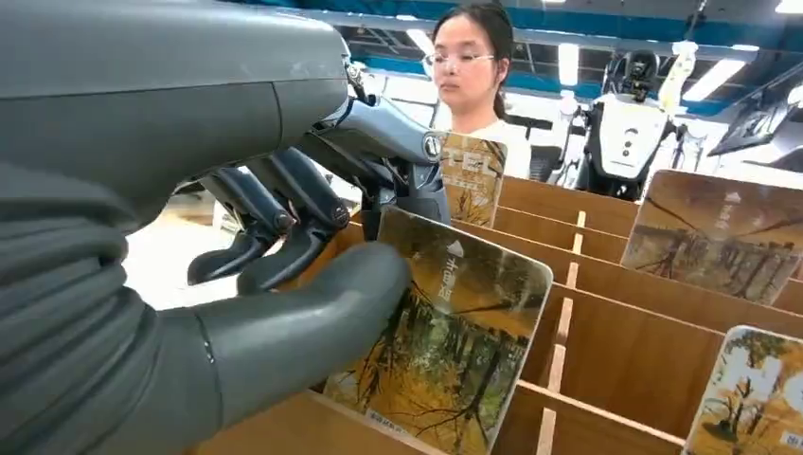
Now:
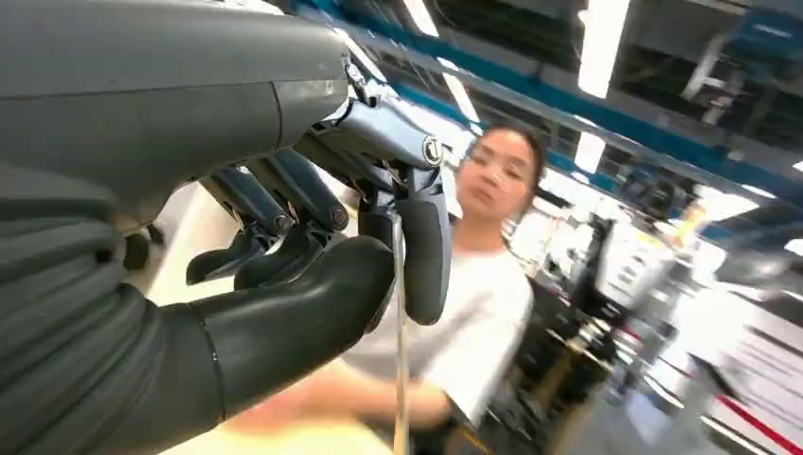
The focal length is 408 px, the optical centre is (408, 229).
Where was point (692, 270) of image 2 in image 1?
[685, 126]
